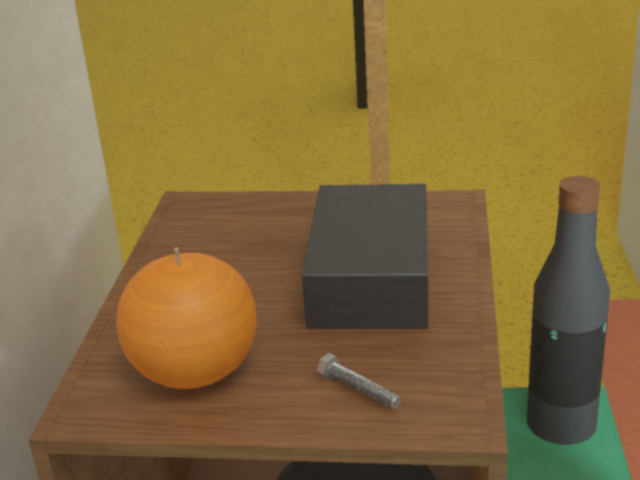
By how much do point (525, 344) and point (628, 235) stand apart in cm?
49.2

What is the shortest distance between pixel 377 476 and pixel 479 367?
0.879 ft

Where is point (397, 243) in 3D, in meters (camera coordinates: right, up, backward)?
(0.048, -0.002, -0.601)

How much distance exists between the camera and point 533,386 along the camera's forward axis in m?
0.823

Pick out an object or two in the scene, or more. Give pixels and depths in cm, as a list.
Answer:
- bottle (569,323): 76.9 cm
- box (367,258): 58.7 cm

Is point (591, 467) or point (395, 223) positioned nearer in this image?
point (395, 223)

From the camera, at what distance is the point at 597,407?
826 millimetres

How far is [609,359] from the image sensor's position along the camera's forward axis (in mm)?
927

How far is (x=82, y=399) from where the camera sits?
54.7cm

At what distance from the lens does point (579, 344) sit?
77.7 cm

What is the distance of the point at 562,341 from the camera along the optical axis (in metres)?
0.779

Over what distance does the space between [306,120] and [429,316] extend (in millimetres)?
2890

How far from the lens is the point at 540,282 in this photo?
0.780m

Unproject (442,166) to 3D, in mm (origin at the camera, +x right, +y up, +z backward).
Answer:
(382, 229, -3051)

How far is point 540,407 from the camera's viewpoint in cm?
82.3

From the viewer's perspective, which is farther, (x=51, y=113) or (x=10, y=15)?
(x=51, y=113)

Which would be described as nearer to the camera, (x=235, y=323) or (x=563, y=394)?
(x=235, y=323)

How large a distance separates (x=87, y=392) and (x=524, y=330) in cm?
181.2
